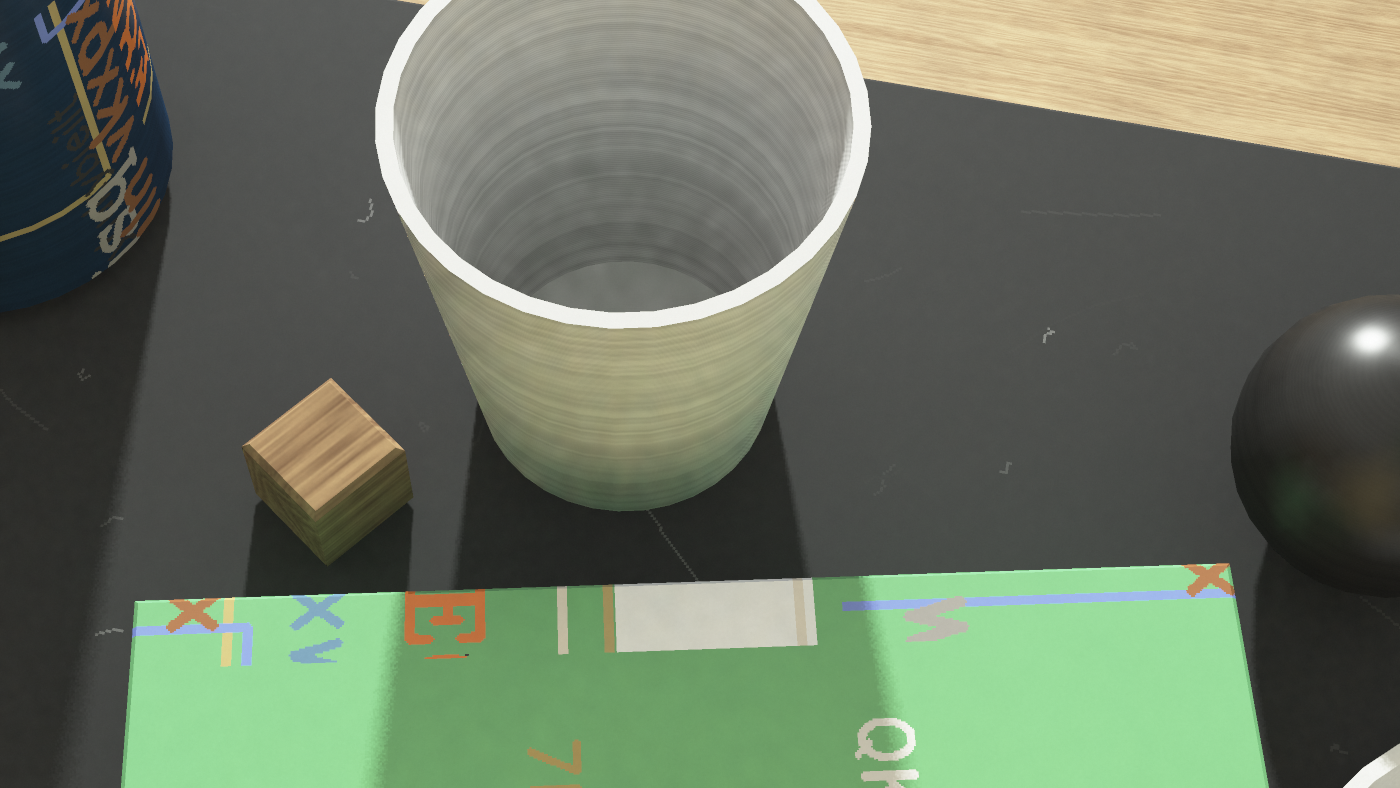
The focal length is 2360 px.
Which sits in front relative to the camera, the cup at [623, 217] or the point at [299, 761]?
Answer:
the point at [299, 761]
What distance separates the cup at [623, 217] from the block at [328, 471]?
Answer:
around 8.2 cm
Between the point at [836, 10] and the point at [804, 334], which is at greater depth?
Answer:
the point at [836, 10]
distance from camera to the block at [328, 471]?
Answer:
around 44.1 cm
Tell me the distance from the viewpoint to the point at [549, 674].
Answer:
around 40.7 cm
